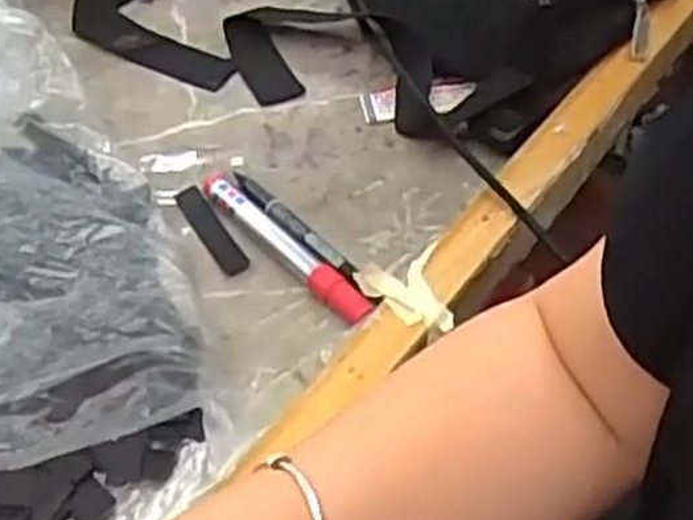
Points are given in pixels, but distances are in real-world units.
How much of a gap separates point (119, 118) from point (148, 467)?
25.8 centimetres

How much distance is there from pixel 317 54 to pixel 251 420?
0.949 ft

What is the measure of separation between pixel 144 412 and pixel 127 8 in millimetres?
353

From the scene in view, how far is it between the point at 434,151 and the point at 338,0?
6.80 inches

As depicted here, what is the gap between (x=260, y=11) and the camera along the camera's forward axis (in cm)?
68.9

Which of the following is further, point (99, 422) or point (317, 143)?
point (317, 143)

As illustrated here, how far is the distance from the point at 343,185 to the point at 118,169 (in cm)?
13.0

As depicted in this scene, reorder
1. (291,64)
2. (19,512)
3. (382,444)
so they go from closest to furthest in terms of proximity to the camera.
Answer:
1. (382,444)
2. (19,512)
3. (291,64)

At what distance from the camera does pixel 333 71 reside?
2.181ft

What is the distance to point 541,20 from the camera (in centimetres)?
62.8

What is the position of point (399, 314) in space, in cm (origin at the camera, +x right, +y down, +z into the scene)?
(2.7, 2.7, 50.1)

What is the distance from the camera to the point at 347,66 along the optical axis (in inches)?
26.23

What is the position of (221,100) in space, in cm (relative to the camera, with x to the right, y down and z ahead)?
(-8.0, -10.4, 64.6)

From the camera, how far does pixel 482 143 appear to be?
1.963 feet

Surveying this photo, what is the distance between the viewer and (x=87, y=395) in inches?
18.41

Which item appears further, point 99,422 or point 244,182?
point 244,182

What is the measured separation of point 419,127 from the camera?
613 mm

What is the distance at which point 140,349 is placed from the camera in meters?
0.479

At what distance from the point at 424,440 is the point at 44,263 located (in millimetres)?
253

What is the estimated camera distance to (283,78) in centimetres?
65.0

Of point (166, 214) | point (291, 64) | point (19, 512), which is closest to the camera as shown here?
point (19, 512)

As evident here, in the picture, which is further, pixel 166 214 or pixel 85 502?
pixel 166 214

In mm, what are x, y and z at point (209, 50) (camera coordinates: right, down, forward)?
(-93, -144, 685)
